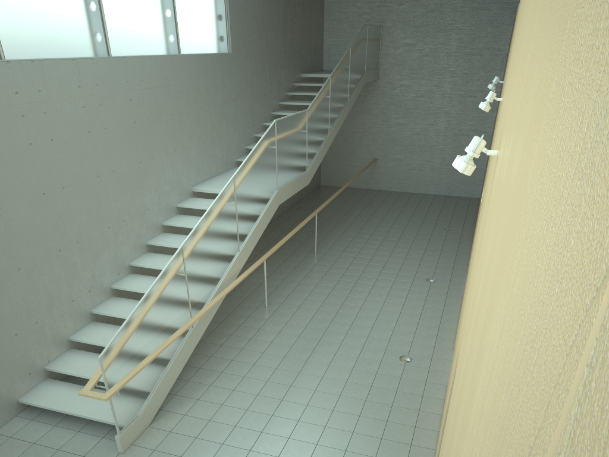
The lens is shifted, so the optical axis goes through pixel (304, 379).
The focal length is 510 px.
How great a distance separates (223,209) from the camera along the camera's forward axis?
6.53 m

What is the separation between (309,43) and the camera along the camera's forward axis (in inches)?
492

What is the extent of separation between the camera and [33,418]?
19.2 ft

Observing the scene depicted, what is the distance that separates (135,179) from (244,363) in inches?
120

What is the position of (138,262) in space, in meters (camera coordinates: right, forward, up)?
(-2.42, 7.36, 1.71)

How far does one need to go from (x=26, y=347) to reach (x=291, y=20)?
9791 mm

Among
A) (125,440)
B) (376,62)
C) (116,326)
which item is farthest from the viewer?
(376,62)

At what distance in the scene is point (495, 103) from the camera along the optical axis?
42.5ft

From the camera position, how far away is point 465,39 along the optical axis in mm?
12451

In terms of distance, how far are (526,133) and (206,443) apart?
499 centimetres

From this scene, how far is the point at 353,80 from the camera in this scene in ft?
36.9

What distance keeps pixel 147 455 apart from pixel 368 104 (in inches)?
490

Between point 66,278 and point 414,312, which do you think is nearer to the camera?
point 66,278

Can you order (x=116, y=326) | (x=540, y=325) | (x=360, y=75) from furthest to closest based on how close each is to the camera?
1. (x=360, y=75)
2. (x=116, y=326)
3. (x=540, y=325)

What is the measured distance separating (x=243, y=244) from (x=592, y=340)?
24.3 ft

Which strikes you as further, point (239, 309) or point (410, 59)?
point (410, 59)

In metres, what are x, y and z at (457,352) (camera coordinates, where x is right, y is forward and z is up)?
(1.15, 3.80, 0.20)

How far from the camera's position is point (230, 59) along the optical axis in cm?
903

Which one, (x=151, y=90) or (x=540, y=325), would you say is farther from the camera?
(x=151, y=90)

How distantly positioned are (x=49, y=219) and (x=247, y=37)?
6.12 m

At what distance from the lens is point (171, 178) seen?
7.97 m

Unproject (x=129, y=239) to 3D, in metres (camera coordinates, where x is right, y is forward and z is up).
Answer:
(-2.51, 7.25, 2.01)

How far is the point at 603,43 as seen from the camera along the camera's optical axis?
32 centimetres
